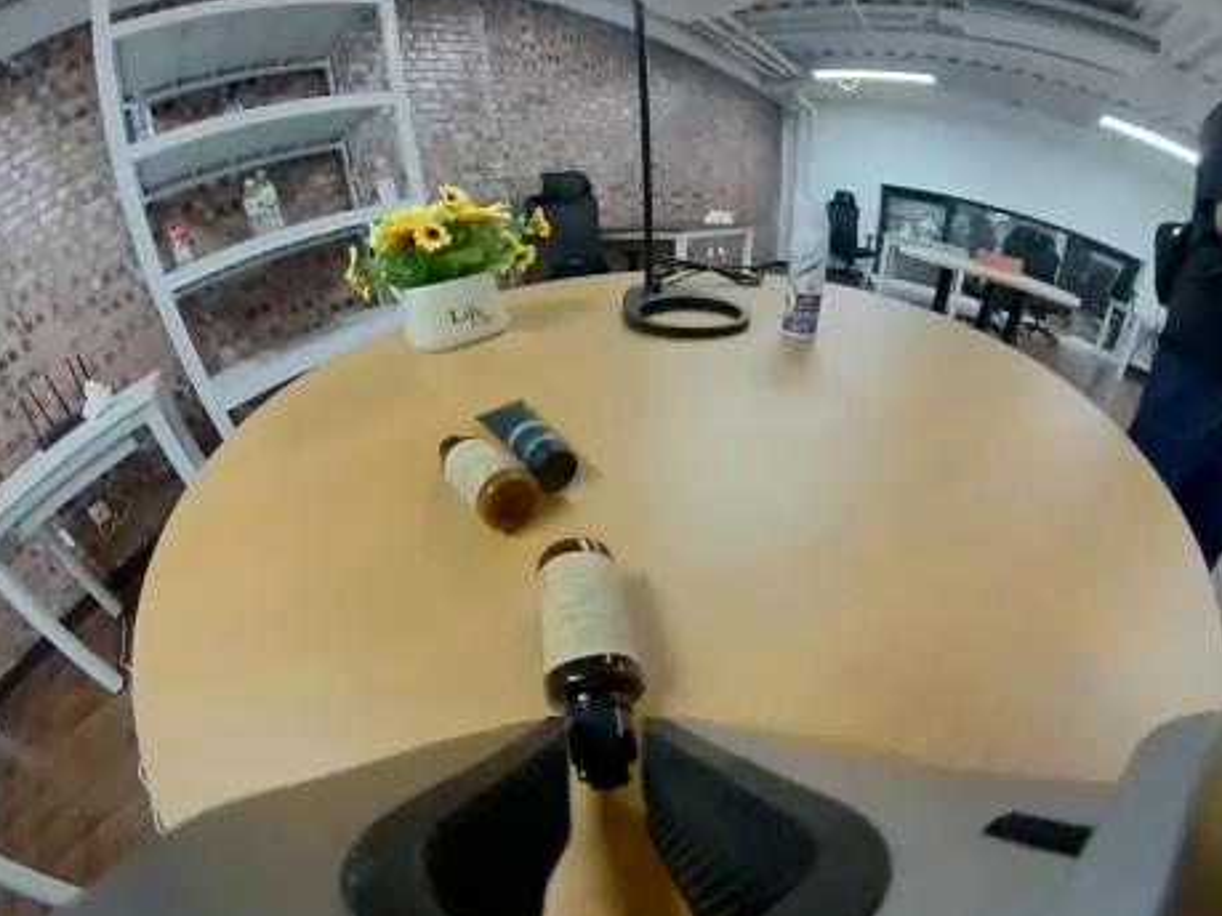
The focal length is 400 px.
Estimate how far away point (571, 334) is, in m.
0.447
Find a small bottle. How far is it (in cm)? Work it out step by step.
Location: (595, 677)
Opposite edges: (543, 674), (634, 653)
Apparent size = √((634 − 543)² + (674 − 653)²) = 93 px
True size ≈ 2.9 cm
Depth = focal length × true size / apparent size = 400 × 2.9 / 93 = 12.5 cm
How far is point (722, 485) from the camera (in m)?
0.211
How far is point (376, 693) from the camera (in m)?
0.135
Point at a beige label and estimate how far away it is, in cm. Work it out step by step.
Location: (581, 611)
Opposite edges: (542, 613), (624, 603)
Apparent size = √((624 − 542)² + (613 − 603)²) = 83 px
True size ≈ 2.7 cm
Depth = focal length × true size / apparent size = 400 × 2.7 / 83 = 13.0 cm
